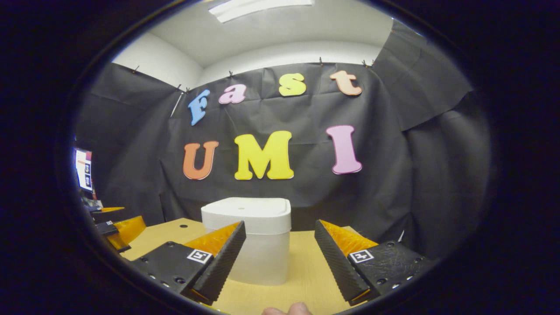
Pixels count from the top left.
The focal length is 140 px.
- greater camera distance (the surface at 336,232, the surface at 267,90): The surface at 267,90.
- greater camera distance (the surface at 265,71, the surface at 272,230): The surface at 265,71.
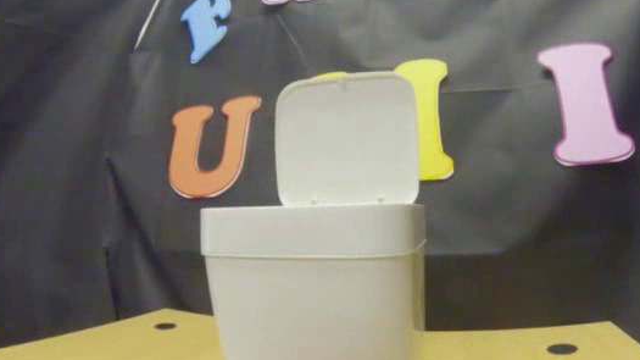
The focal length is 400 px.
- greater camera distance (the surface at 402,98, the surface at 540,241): The surface at 540,241.
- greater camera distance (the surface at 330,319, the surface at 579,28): The surface at 579,28.
